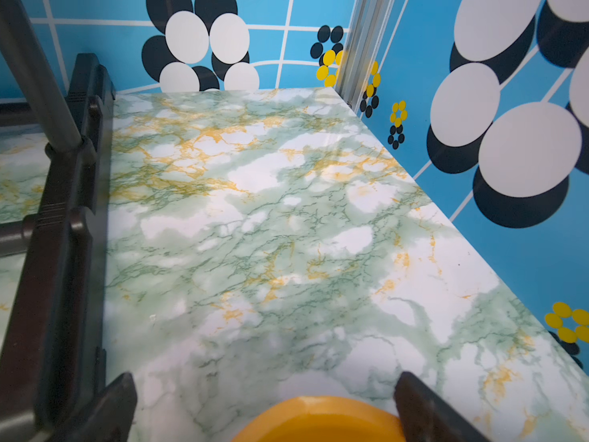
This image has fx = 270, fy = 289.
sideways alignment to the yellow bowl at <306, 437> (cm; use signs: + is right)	1.7
